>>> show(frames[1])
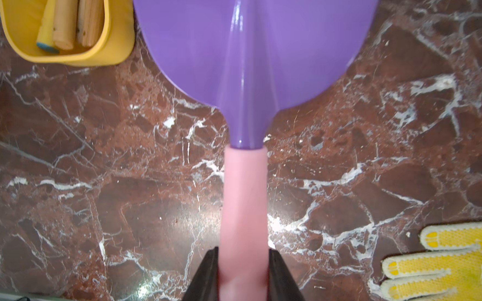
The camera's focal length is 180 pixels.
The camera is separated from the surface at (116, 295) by 360 millimetres.
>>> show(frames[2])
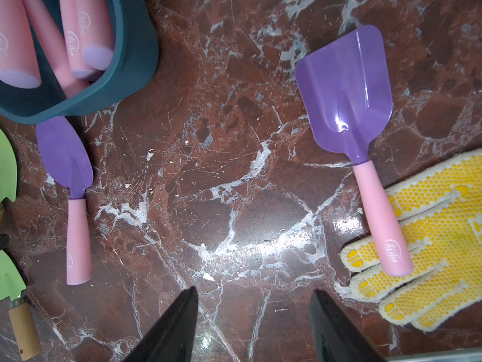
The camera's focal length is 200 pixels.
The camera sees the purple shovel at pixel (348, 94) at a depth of 175 millimetres.
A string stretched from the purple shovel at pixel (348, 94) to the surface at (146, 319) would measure 381 millimetres.
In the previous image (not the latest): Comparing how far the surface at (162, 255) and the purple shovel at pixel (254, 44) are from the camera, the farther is the surface at (162, 255).
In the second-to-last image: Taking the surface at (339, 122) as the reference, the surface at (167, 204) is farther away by 56 millimetres.
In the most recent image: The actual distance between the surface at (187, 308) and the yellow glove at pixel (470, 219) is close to 245 millimetres.
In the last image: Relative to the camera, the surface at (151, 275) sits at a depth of 291 millimetres.
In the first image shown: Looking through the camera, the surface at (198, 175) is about 304 millimetres away.
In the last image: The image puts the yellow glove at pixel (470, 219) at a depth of 170 millimetres.
